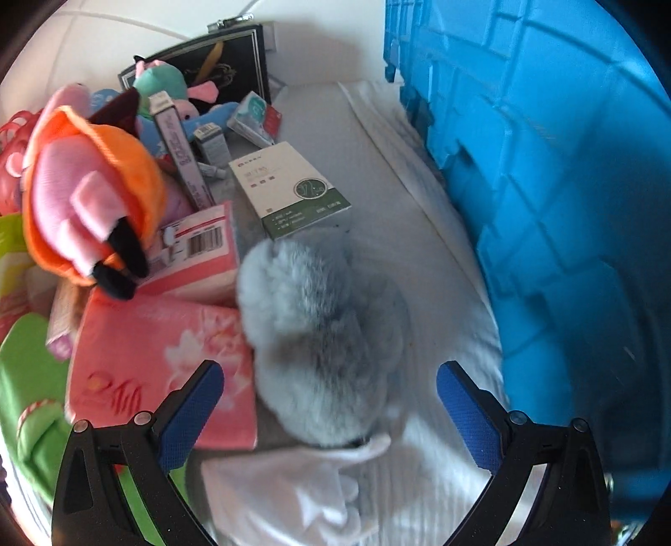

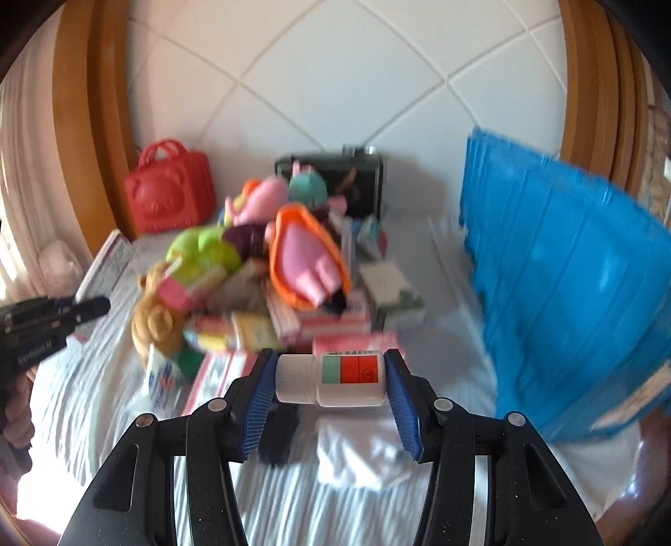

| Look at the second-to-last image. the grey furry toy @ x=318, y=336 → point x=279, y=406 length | 4.4 cm |
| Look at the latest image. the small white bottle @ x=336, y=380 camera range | 10.5 cm |
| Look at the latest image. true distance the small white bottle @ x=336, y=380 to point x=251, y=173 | 78.3 cm |
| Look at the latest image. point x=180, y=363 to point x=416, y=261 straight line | 49.2 cm |
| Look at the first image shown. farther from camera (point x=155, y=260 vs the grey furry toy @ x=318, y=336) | Point x=155, y=260 |
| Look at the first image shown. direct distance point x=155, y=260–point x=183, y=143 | 9.6 cm |
